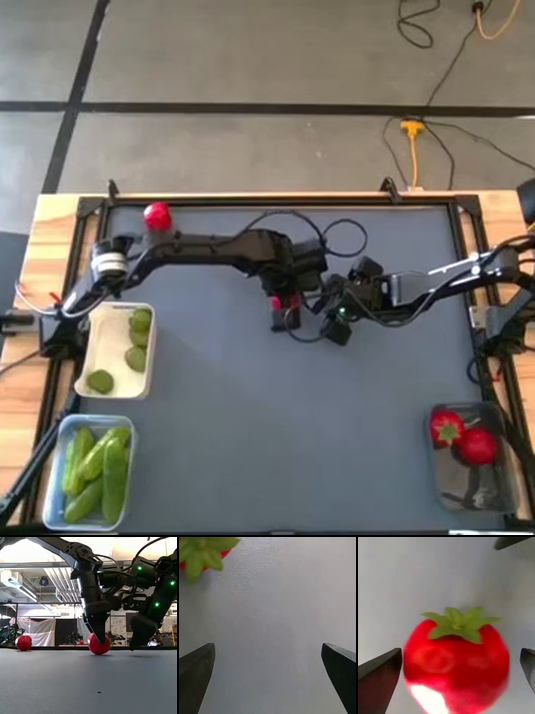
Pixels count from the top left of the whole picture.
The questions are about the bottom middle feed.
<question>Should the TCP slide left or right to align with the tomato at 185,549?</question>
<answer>left</answer>
